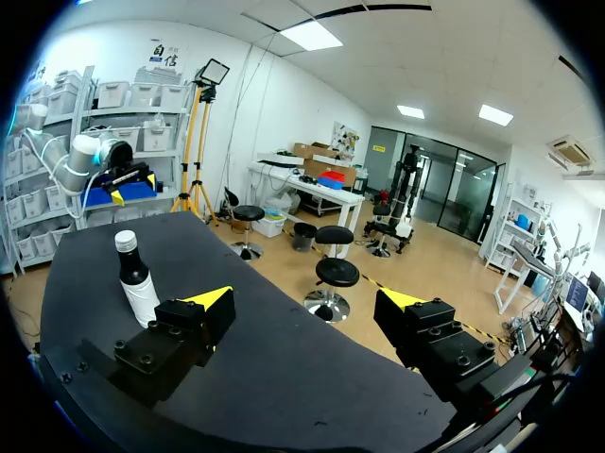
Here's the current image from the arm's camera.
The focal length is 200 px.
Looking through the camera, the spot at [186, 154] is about 4.9 ft away.
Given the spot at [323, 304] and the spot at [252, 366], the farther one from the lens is the spot at [323, 304].
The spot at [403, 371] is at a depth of 0.9 ft.
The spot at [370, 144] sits 17.1 ft from the camera.
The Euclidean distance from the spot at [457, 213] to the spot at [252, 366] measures 17.3 ft.
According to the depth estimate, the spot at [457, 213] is 12.8 ft from the camera.
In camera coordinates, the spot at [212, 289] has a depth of 1.4 ft.
